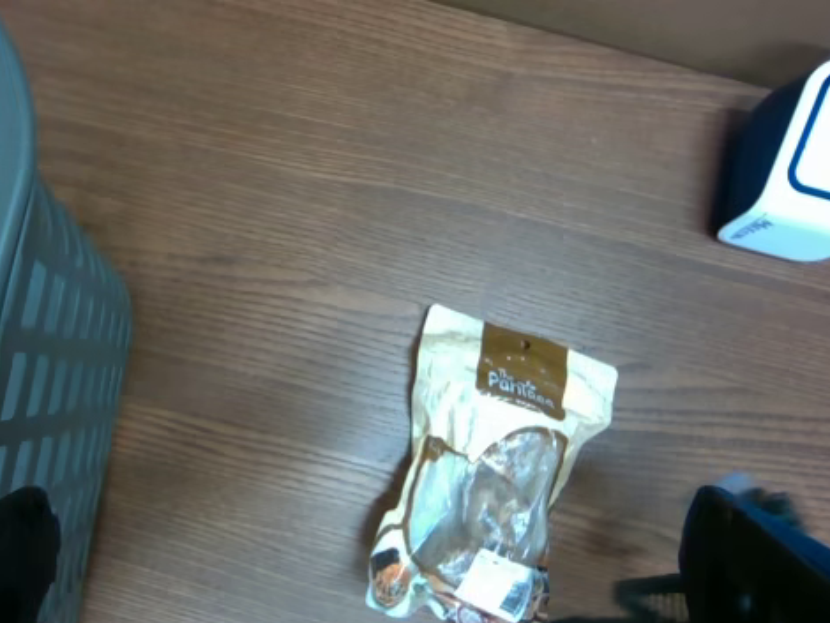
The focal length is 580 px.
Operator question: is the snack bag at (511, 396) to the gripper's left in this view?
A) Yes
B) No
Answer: B)
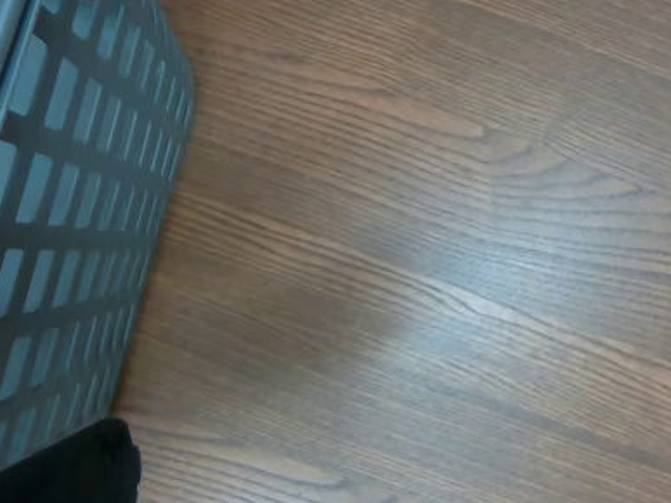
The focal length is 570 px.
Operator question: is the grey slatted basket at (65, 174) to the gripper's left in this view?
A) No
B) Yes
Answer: B)
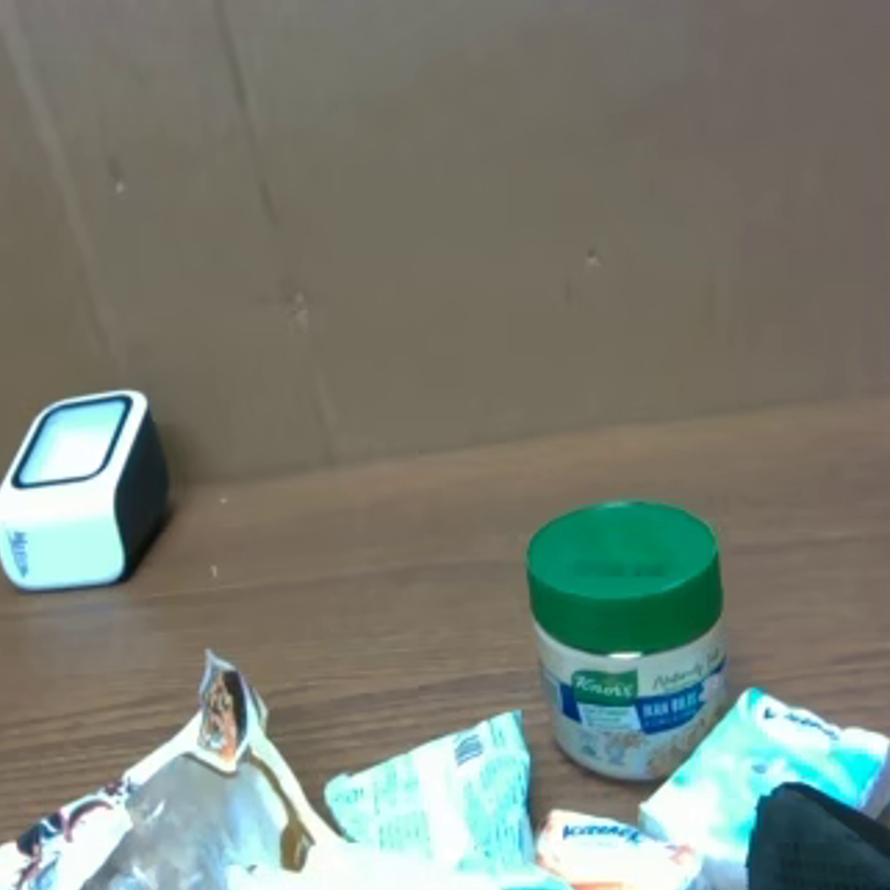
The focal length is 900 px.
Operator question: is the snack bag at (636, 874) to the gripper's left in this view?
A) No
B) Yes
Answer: A)
